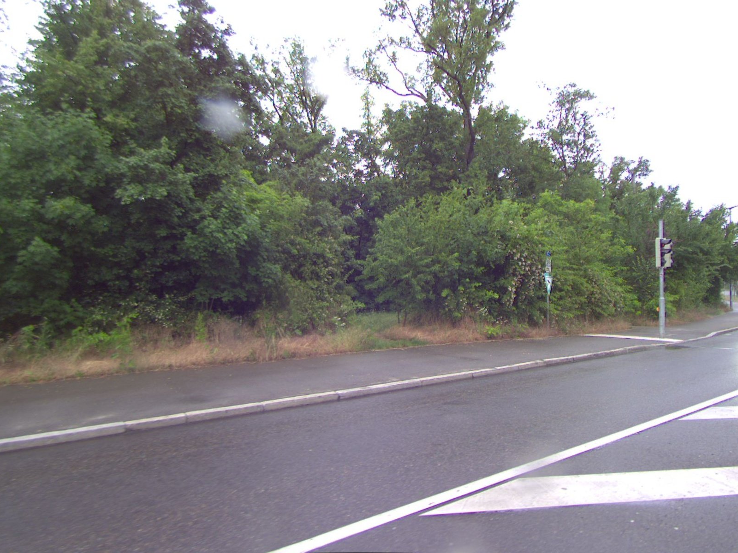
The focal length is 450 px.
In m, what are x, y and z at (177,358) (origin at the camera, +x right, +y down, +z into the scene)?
(-4.07, 1.67, 9.59)

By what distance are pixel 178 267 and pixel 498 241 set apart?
9.77m

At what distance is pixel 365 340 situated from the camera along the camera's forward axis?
39.8ft

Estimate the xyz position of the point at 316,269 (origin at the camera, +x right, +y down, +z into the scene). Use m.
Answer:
(-1.54, -0.20, 13.19)

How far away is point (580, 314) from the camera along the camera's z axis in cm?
1830

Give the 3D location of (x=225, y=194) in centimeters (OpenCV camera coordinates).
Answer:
(-356, -195, 1124)

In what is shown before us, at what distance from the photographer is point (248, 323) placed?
1239cm

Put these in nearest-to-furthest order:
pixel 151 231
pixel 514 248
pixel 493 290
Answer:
pixel 151 231, pixel 514 248, pixel 493 290

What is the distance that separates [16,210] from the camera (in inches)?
354

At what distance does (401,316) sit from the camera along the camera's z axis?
15.0m

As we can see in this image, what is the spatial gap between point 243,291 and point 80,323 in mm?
3752

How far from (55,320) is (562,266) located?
16.4 meters

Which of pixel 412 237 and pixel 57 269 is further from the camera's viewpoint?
pixel 412 237

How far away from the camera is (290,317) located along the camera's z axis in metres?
12.0

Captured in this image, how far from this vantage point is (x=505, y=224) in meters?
15.0

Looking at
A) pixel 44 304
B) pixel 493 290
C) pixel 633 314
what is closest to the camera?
pixel 44 304

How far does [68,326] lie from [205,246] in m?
3.59

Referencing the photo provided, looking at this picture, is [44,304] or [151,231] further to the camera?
[151,231]

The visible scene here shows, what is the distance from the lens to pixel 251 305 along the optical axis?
1318 cm

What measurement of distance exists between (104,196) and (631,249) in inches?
857

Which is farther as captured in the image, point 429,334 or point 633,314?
point 633,314

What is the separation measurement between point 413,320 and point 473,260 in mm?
2938

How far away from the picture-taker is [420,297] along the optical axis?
1609 centimetres
